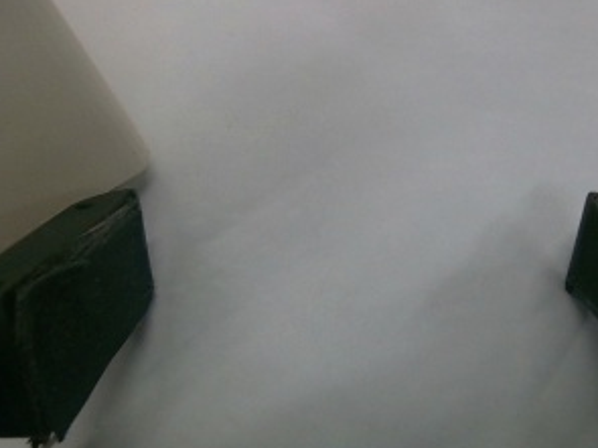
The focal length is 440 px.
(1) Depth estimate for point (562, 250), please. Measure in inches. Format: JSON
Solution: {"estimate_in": 3.9}
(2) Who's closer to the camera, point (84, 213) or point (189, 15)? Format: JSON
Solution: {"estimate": "point (84, 213)"}
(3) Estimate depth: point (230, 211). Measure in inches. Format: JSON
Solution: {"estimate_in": 4.1}
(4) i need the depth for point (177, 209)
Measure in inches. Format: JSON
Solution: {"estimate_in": 4.2}
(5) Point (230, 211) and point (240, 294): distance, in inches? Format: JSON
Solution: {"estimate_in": 0.8}
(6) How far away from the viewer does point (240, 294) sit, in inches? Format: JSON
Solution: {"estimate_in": 3.8}
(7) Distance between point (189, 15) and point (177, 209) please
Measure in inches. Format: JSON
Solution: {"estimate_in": 2.5}
